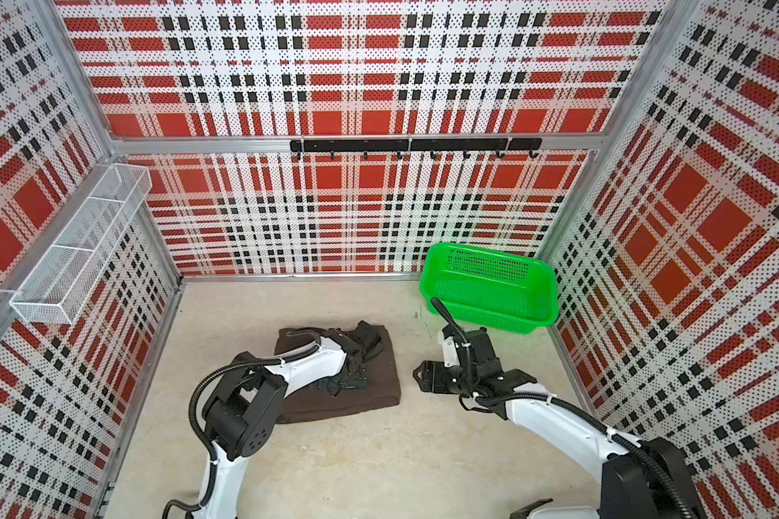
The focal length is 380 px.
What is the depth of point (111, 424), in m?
0.94
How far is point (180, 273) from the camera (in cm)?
129.3
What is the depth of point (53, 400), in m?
0.75
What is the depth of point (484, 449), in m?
0.88
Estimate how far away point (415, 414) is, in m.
0.93
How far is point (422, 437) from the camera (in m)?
0.90
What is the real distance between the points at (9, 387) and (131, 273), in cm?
46.6
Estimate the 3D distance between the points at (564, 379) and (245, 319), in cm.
90.3
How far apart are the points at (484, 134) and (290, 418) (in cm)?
83.6
